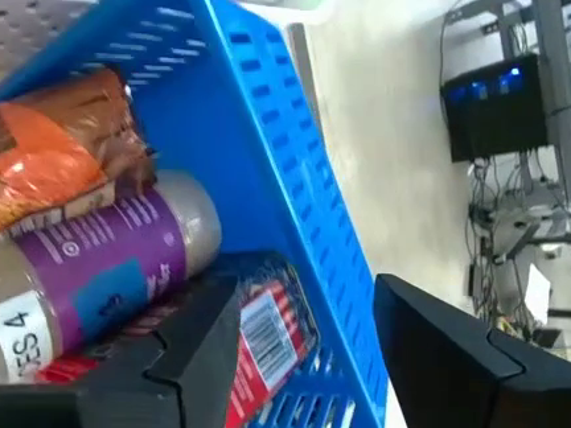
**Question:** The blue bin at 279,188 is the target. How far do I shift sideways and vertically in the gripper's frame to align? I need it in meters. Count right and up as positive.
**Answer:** (-0.010, 0.025)

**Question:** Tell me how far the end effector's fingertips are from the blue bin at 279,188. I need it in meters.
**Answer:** 0.029

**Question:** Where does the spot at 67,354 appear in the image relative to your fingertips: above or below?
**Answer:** below

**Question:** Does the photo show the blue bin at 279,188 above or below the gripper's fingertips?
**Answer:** above

